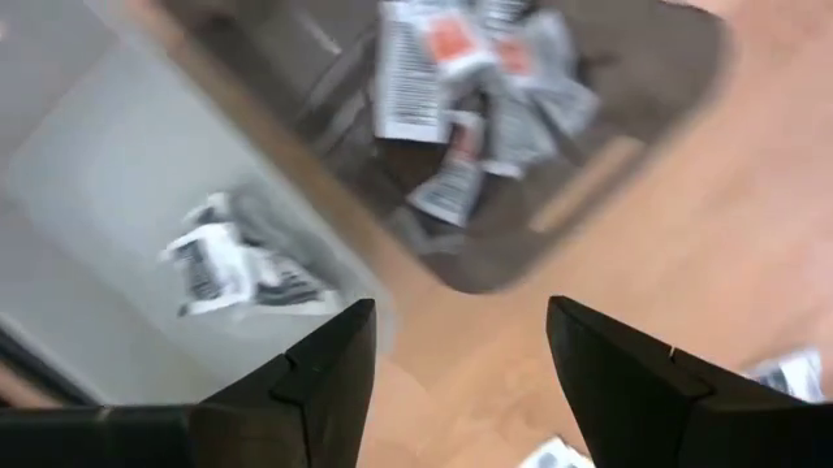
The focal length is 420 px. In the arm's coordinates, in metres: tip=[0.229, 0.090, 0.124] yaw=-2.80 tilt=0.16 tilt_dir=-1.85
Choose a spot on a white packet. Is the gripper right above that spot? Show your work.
White packet: pixel (447, 194)
Where the gripper would land: (416, 223)
Gap right in the image: about 0.016 m
Gap up in the image: about 0.017 m
Image right, in the arm's axes = (cos(yaw), sin(yaw)) = (cos(-2.80), sin(-2.80)) = (-0.942, -0.335)
Image up, in the arm's axes = (-sin(yaw), cos(yaw)) = (0.335, -0.942)
Move = gap right * image right + gap up * image up = 0.016 * (-0.942, -0.335) + 0.017 * (0.335, -0.942) = (-0.009, -0.021) m
Target = tip + move = (0.229, 0.090) + (-0.009, -0.021) = (0.220, 0.069) m
Length of the move = sqrt((-0.009)^2 + (-0.021)^2) = 0.023 m
Lined up (within 0.02 m)? 0.023 >= 0.02, so no
